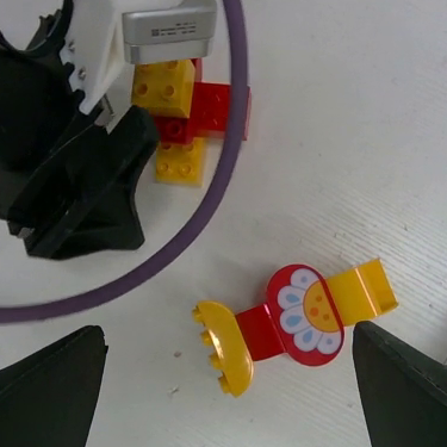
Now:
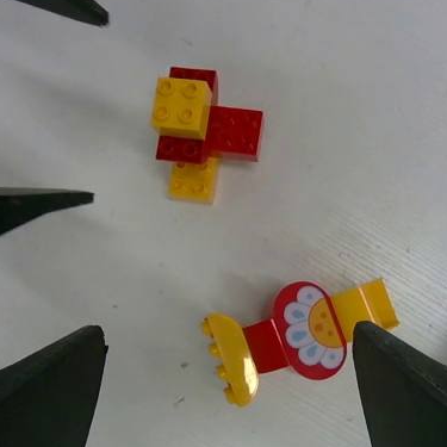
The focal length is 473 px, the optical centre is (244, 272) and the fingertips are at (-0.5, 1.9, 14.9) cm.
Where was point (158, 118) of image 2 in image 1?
[138, 95]
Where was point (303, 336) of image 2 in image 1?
[298, 321]
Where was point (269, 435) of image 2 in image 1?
[267, 424]
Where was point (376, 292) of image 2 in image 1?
[373, 273]
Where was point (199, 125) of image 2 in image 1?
[182, 103]
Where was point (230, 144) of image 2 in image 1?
[216, 122]
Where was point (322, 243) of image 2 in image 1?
[316, 224]
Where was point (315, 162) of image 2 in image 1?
[307, 140]
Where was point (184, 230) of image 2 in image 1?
[172, 214]
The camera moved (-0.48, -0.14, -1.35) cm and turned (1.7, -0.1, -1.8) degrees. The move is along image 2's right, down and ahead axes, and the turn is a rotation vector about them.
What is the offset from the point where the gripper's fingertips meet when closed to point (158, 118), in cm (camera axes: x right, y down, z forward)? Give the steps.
Match in image 1: (138, 95)
Lens distortion: small
With the camera's turn undone = (138, 95) rotated by (-1.7, 0.1, 1.8) degrees = (145, 108)
Shift in x = 145 - 158 = -13 px
Pixels from centre = 145 - 244 = -99 px
Depth = (focal length * move right - pixels from centre * move ahead) / shift = (473 * (-0.48) - (-99) * (-1.35)) / (-13) = (-227.04 - 133.65) / (-13) = -360.69 / (-13) = 27.7 cm
Right of the camera = (x - centre x) * depth / focal length = (158 - 244) * 27.7 / 473 = -5.0 cm
Down from the camera = (y - centre y) * depth / focal length = (118 - 272) * 27.7 / 473 = -9.0 cm
Offset = (right, down, depth) - fingertips = (-5.0, -9.0, 27.7) - (-0.5, 1.9, 14.9) = (-4.5, -10.9, 12.8) cm
Would the fingertips close on that exact spot? no
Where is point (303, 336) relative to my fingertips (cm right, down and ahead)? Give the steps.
Match in image 1: (298, 321)
Lens distortion: small
With the camera's turn undone = (298, 321) rotated by (-1.7, 0.1, 1.8) degrees = (297, 337)
Shift in x = 297 - 303 = -6 px, too small to triangulate
Depth ≈ 29.4 cm
Right of the camera = (x - centre x) * depth / focal length = (303 - 244) * 29.4 / 473 = 3.7 cm
Down from the camera = (y - centre y) * depth / focal length = (336 - 272) * 29.4 / 473 = 4.0 cm
Offset = (right, down, depth) - fingertips = (3.7, 4.0, 29.4) - (-0.5, 1.9, 14.9) = (4.2, 2.1, 14.5) cm
Would the fingertips close on that exact spot? no
